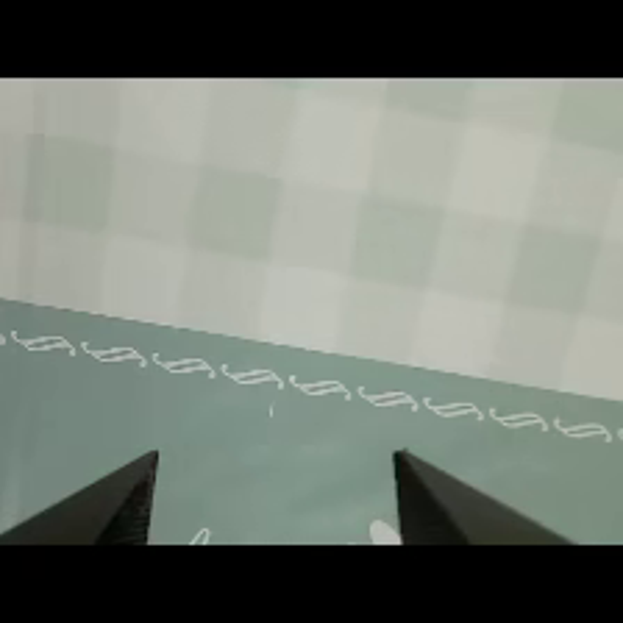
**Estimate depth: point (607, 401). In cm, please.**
34.5 cm.

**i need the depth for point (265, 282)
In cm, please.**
32.2 cm.

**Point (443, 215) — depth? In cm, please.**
31.6 cm.

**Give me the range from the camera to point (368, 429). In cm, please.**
34.5 cm.

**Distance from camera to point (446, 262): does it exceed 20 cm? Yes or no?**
Yes.

